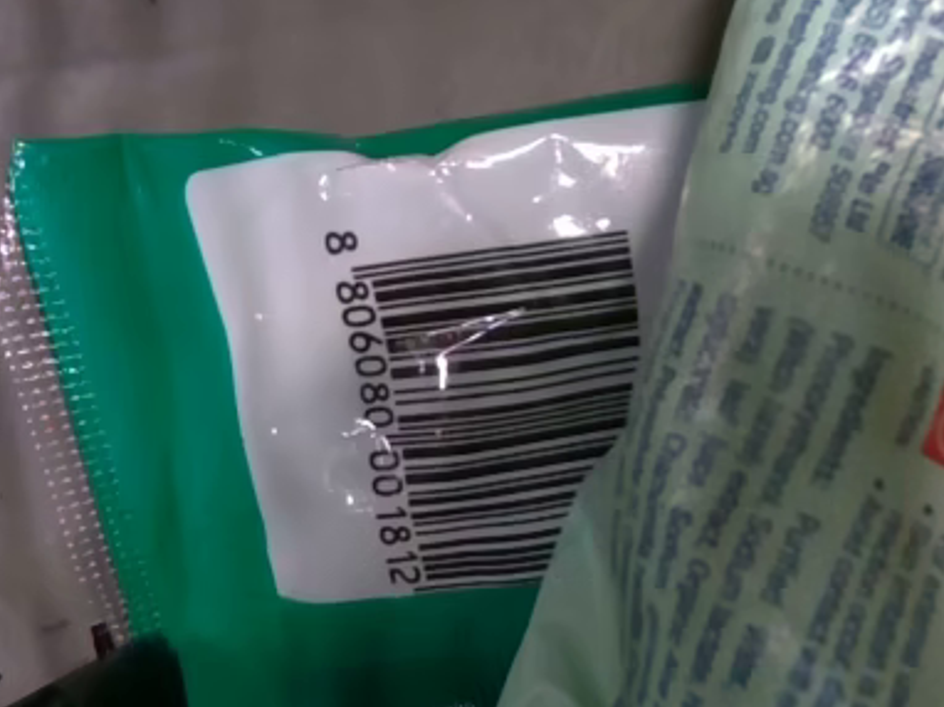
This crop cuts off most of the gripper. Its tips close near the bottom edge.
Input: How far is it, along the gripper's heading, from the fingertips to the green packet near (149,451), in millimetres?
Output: 44 mm
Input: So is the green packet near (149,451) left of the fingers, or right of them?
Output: left
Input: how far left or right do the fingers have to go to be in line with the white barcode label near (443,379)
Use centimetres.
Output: left by 2.4 cm
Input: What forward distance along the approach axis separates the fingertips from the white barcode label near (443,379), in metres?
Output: 0.047 m
